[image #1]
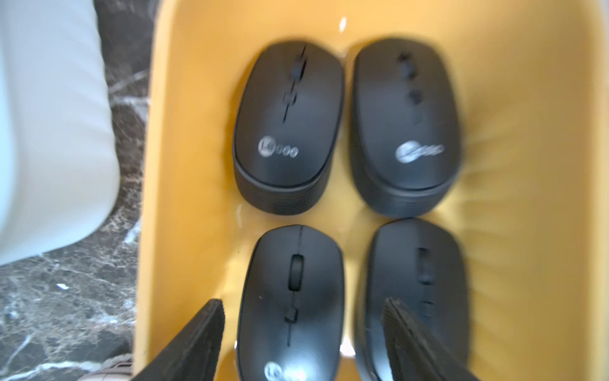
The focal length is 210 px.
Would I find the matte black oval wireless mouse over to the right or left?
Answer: right
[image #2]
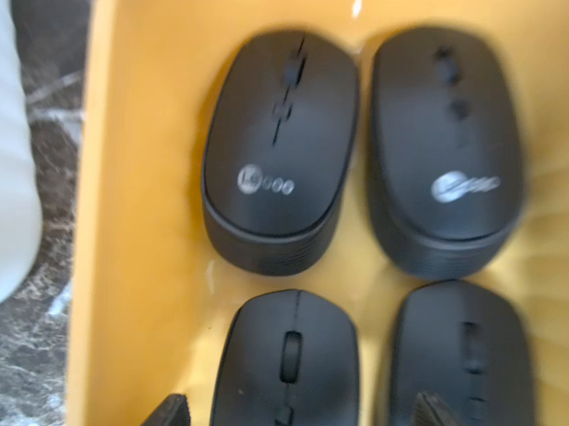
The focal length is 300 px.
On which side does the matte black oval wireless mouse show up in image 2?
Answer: right
